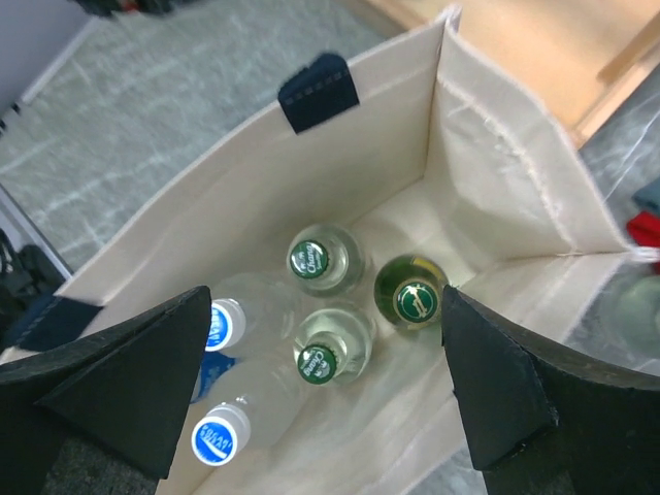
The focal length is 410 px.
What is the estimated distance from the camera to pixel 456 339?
4.93 inches

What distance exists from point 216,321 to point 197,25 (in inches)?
16.12

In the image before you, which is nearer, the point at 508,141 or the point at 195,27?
the point at 508,141

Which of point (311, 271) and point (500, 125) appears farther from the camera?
point (311, 271)

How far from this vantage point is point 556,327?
0.572 ft

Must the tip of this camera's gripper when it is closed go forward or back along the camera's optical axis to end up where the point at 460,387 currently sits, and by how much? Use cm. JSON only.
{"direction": "back", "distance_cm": 2.7}

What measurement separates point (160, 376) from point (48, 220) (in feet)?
1.690

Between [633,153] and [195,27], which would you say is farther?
[195,27]

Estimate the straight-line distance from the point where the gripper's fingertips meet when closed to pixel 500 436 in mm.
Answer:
76

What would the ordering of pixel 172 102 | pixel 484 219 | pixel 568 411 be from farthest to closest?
pixel 172 102 > pixel 484 219 > pixel 568 411

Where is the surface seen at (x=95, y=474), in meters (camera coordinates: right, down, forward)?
(-0.049, 0.046, 0.081)

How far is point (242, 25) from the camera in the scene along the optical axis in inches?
18.88

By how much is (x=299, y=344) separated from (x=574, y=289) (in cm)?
20.3

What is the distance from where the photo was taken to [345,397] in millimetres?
367

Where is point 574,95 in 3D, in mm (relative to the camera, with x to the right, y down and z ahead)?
(243, -153, 410)

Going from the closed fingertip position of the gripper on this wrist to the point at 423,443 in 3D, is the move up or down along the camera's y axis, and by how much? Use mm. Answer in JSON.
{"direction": "down", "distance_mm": 77}

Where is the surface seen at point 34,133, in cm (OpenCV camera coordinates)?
(-39.2, -14.4, 51.8)

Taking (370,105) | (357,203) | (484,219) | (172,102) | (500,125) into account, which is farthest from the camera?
(172,102)

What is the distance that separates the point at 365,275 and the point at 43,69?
50.0cm

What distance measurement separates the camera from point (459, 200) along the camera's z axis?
0.290 m

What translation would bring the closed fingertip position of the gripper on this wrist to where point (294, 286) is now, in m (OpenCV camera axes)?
(-0.030, 0.015, 0.184)

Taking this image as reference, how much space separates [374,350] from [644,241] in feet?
0.930

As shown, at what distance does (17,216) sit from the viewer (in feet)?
1.688

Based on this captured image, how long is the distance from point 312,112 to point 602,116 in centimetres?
29.8

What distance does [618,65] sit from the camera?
1.235 feet

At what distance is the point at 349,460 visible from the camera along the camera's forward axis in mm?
253

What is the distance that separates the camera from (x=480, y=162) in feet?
0.768
